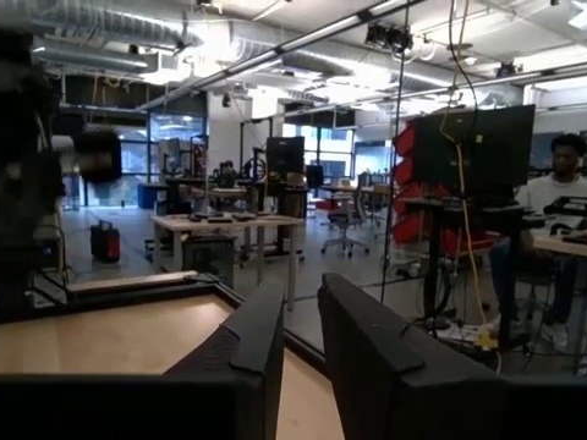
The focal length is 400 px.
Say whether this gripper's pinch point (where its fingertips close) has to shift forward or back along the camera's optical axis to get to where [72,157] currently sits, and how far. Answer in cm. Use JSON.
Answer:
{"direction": "forward", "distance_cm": 25.7}

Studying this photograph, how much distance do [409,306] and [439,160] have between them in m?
1.544

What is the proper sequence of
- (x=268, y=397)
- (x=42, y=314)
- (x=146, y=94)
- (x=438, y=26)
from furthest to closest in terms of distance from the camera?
(x=146, y=94) > (x=438, y=26) > (x=42, y=314) > (x=268, y=397)

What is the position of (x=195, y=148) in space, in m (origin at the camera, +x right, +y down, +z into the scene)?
(-1.383, -0.999, 5.430)

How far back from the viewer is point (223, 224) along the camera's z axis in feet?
9.623

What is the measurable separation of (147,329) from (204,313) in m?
0.114

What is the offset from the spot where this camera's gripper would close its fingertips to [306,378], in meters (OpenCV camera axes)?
(0.014, 0.182, 0.393)

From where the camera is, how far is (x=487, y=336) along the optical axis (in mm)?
2413

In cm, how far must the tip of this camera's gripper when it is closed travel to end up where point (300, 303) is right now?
344.7

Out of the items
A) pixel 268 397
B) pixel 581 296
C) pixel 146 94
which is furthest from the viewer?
pixel 146 94

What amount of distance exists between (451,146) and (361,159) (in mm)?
3513

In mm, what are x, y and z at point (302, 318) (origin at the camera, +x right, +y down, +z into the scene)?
(65, 778, 3143)

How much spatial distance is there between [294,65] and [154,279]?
505.2cm

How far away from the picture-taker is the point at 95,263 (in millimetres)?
3891

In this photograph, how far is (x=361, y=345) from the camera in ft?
0.236

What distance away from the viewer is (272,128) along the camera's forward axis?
5768 millimetres

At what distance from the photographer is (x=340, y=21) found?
4311 millimetres

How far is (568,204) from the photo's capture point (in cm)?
239.7

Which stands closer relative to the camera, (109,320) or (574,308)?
(109,320)

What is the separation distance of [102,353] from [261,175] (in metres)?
4.349

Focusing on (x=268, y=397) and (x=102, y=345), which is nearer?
(x=268, y=397)

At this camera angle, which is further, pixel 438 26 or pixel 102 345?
pixel 438 26

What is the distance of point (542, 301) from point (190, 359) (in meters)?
3.079

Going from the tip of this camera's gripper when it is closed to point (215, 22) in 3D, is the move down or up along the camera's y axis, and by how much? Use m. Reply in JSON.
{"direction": "up", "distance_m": 2.464}

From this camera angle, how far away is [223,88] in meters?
5.746

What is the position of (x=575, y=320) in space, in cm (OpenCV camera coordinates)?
(151.7, 54.6, 225.4)

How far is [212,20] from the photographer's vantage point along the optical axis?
477.8 cm
